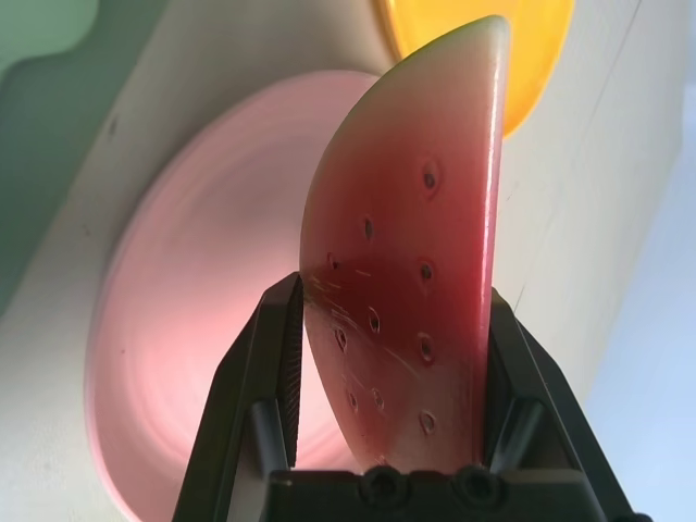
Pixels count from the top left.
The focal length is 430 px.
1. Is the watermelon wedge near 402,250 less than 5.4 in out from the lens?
yes
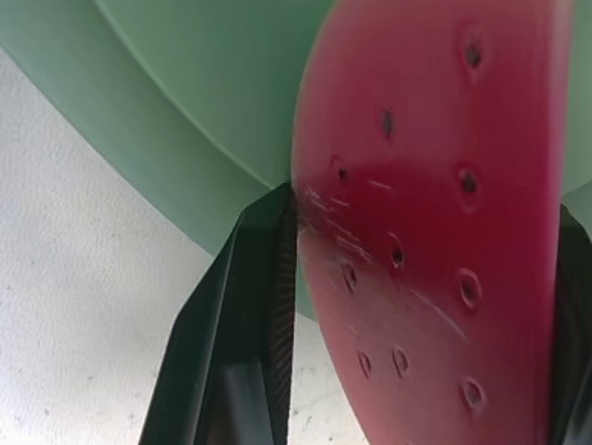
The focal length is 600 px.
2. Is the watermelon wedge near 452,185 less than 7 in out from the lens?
yes
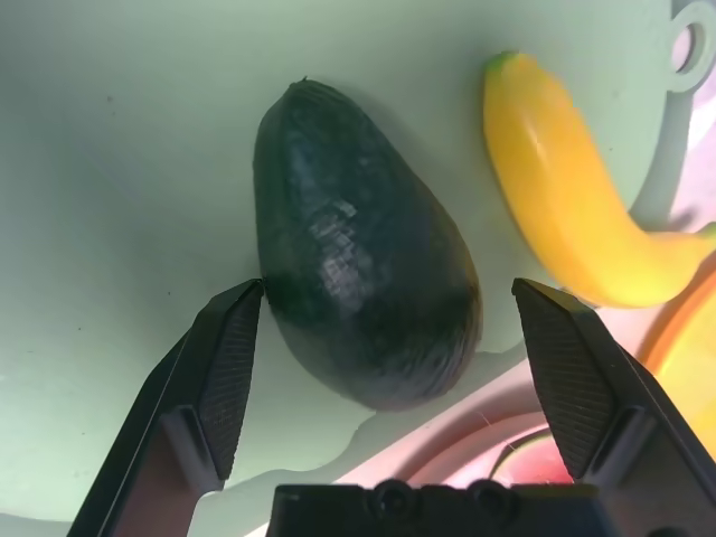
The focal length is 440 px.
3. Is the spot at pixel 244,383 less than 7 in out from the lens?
yes
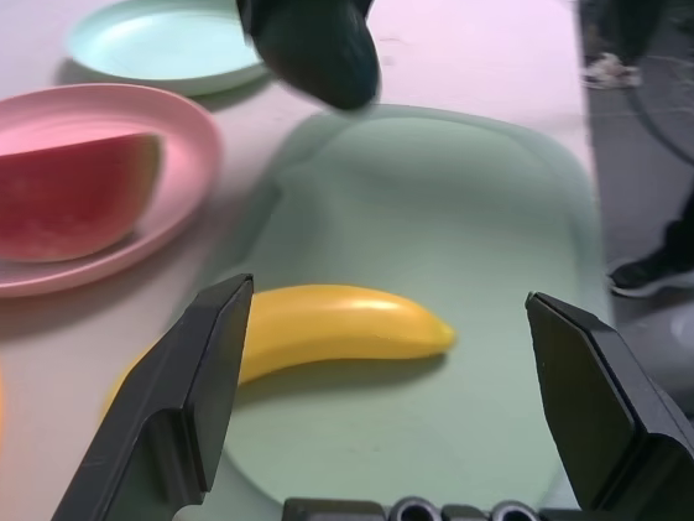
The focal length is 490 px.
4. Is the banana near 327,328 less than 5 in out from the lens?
no
